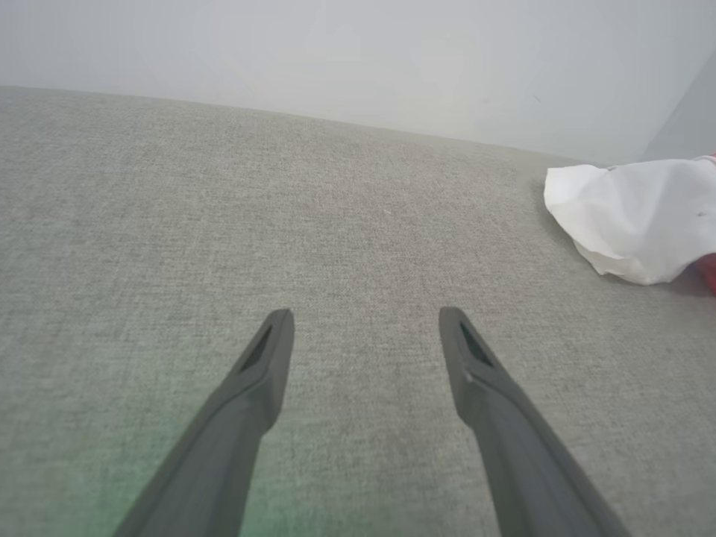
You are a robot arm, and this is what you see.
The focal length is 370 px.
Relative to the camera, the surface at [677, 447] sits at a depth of 12.9 centimeters.
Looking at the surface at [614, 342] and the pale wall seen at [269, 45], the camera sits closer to the surface at [614, 342].
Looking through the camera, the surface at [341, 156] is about 24.4 centimeters away.
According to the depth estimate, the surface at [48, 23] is 34.7 centimeters from the camera.
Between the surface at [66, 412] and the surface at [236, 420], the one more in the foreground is the surface at [236, 420].
